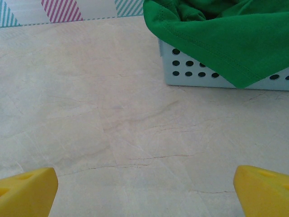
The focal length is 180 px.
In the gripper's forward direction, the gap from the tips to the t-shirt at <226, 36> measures 9.4 cm.
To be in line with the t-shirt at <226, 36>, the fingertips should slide 6.9 cm to the right.
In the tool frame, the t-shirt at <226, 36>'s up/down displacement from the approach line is 6.1 cm up.
